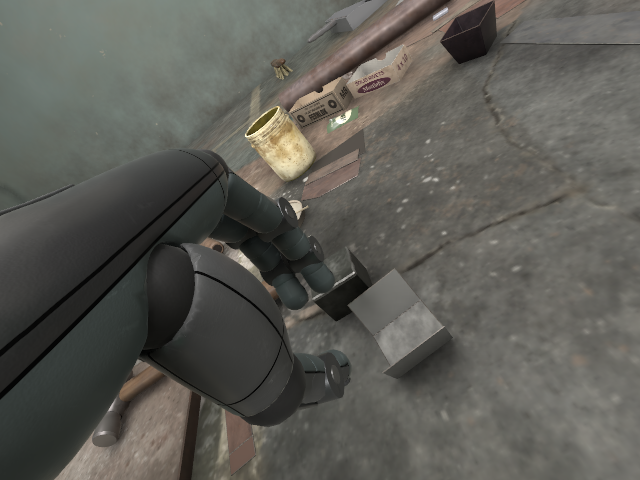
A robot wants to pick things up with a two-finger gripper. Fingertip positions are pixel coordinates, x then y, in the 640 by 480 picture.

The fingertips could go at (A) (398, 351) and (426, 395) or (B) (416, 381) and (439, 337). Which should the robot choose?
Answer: A

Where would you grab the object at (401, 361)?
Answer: [[414, 345], [437, 379]]

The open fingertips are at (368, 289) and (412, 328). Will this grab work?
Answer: No

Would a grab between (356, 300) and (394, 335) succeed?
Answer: No

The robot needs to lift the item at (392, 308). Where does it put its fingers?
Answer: [[359, 329], [414, 280]]

